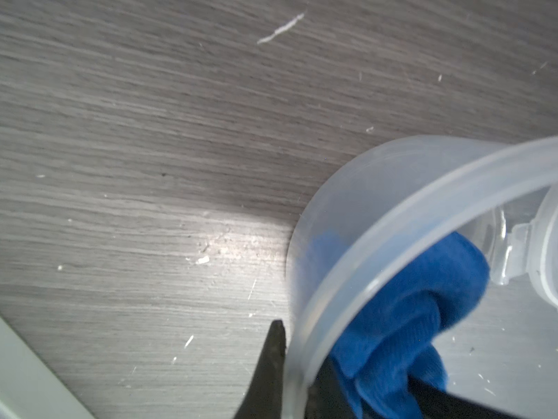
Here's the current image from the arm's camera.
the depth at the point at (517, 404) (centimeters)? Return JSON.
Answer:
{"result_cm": 22.3}
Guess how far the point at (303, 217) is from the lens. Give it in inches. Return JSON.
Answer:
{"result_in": 5.2}
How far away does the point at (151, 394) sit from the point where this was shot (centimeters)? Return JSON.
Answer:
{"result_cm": 16.4}
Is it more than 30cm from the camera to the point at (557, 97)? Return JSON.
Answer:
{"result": false}
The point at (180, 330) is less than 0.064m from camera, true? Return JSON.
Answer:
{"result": false}
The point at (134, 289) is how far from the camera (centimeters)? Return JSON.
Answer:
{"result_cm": 13.6}
